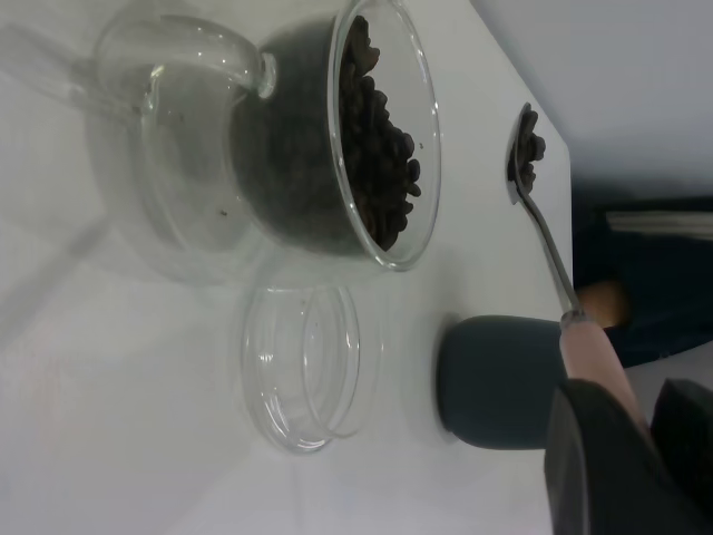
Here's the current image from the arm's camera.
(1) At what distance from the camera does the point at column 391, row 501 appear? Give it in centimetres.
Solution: 40.1
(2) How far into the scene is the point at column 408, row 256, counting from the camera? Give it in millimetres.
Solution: 235
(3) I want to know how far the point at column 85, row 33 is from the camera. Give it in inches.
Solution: 8.3
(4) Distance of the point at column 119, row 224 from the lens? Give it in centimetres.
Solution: 22.0
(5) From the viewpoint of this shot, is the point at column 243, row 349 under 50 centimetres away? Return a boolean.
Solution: true
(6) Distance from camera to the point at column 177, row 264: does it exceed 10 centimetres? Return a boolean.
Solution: true
